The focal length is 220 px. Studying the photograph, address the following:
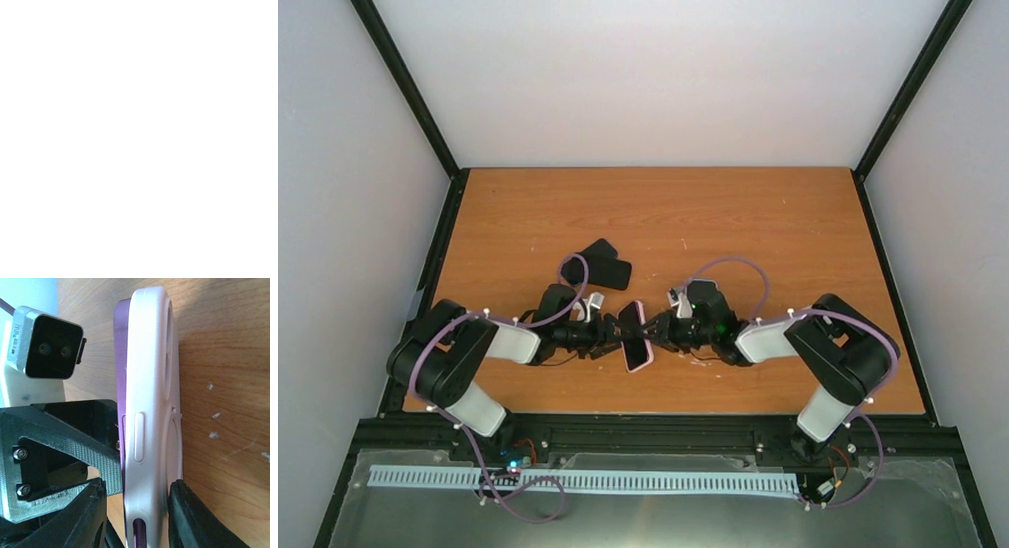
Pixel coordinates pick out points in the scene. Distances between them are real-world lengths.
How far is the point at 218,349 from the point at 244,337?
0.015 meters

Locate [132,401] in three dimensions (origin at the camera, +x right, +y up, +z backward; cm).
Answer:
(-0.1, 0.4, -7.9)

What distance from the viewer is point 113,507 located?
273 millimetres

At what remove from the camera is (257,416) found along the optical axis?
9.8cm

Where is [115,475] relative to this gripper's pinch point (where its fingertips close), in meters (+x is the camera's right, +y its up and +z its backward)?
(-0.011, 0.003, -0.008)

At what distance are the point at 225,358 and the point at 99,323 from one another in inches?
7.86

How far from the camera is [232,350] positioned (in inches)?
4.22

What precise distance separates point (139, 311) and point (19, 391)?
0.365 feet

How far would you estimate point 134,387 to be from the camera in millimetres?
79

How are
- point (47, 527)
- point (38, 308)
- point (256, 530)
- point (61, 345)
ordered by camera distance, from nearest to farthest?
point (47, 527)
point (256, 530)
point (61, 345)
point (38, 308)

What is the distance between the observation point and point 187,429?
0.141 m

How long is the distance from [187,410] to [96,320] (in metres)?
0.197

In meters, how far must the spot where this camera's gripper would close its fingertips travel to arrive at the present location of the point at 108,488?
0.018

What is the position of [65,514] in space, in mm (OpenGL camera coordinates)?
(-19, -28, -62)

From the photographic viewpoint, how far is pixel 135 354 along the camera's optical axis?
0.079 metres

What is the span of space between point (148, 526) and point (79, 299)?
354mm

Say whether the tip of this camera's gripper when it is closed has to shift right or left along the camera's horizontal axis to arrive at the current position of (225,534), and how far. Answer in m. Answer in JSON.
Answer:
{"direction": "right", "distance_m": 0.020}

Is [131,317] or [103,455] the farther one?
[103,455]

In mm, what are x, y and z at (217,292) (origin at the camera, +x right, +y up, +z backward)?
(43, 62, -112)

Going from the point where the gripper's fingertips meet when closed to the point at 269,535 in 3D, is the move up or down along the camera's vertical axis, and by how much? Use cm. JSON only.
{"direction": "down", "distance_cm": 2.3}

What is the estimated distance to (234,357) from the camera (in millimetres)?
107

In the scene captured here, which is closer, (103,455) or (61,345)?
(103,455)

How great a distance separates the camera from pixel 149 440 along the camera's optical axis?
78 mm

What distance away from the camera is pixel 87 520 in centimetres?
6.7

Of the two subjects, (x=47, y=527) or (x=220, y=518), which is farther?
(x=220, y=518)

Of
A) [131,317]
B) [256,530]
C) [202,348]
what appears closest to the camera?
[131,317]

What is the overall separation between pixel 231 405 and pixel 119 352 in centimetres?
6.3
